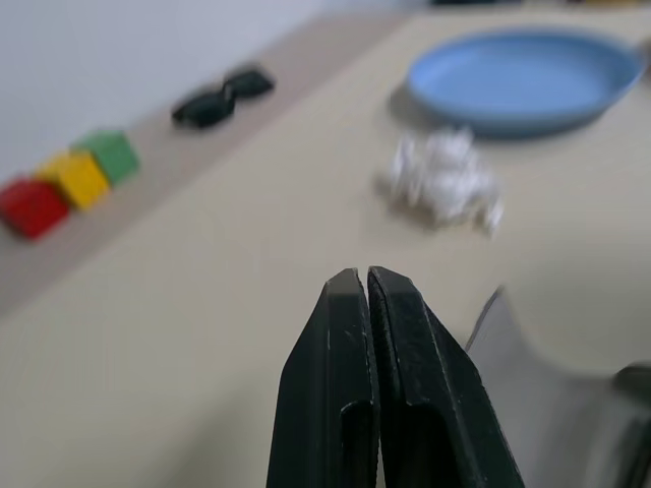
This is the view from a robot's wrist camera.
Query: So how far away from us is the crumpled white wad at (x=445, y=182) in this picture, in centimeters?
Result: Depth: 24.3 centimeters.
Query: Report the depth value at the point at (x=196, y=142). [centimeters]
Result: Roughly 42.9 centimeters.
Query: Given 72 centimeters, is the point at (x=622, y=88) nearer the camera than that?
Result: yes
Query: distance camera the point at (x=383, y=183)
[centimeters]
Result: I'd say 30.3 centimeters.
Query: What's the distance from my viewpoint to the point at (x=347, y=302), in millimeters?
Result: 77 millimeters or so.
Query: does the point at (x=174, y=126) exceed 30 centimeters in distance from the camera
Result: yes
